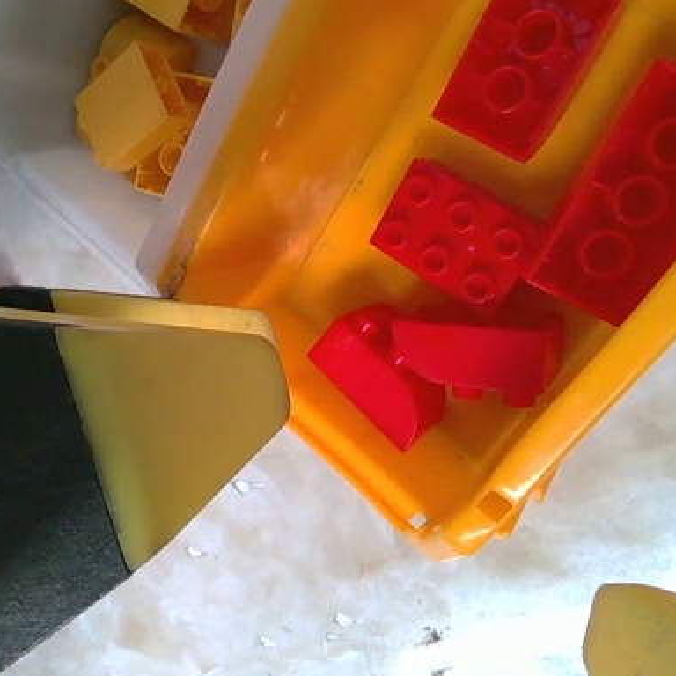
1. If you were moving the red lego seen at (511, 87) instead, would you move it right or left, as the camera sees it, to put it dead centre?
left
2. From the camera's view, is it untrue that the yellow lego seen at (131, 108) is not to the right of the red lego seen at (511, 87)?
no
